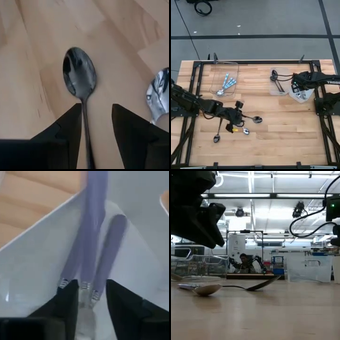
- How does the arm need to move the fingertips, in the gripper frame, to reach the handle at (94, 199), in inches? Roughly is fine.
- 0 in right, 2 in up, 3 in forward
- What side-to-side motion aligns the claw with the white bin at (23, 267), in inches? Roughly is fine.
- 3 in left
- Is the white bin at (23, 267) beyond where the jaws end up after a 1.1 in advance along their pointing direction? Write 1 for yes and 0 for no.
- 1
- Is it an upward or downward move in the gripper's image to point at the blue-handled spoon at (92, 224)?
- Up
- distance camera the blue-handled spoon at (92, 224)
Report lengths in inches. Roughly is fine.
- ~7 in
